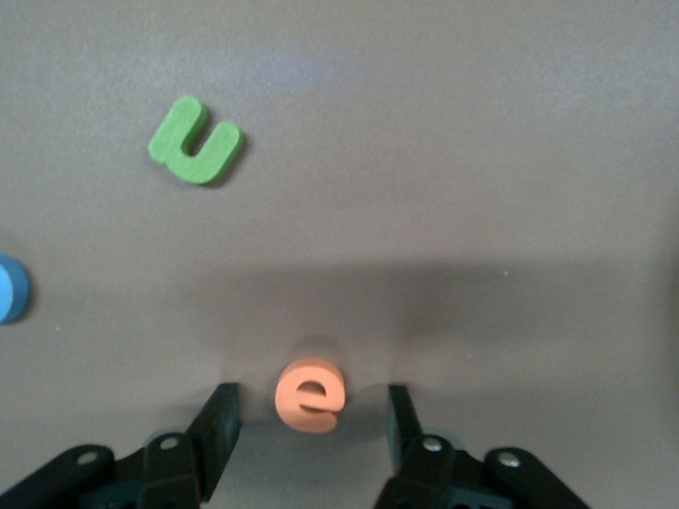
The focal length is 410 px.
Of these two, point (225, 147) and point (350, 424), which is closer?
point (225, 147)

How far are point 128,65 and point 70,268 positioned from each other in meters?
0.073

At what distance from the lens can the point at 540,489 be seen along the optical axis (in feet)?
0.310

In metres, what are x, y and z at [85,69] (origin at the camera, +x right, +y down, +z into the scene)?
(-0.086, -0.062, 0.136)

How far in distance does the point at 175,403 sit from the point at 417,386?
91 mm

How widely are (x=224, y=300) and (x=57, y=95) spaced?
8.8cm

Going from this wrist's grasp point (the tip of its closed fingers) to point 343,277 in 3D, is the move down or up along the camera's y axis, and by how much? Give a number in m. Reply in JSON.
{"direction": "up", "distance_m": 0.052}

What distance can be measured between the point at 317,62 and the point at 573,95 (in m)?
0.091

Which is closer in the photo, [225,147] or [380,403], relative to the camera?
[225,147]

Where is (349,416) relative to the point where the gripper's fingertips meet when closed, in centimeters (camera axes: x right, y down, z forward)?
(1.4, 0.1, -0.8)

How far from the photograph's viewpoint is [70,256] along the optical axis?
0.143 m

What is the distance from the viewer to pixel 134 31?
0.135m

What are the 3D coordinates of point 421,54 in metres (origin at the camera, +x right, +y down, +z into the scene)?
(0.027, -0.070, 0.141)

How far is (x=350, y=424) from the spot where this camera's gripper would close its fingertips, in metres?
0.017

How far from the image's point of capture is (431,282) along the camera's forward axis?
151 mm

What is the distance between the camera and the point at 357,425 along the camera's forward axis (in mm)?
156

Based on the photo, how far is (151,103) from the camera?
138 mm

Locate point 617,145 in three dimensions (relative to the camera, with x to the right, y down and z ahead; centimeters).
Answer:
(10.0, -4.0, 14.8)

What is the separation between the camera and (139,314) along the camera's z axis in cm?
14.7

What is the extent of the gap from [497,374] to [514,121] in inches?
3.71

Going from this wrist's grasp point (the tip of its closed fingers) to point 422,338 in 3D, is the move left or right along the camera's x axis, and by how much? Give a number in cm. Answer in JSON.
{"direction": "right", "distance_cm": 4.1}

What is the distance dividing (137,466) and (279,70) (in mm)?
128

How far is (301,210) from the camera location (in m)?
0.145

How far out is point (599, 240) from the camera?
15.2cm
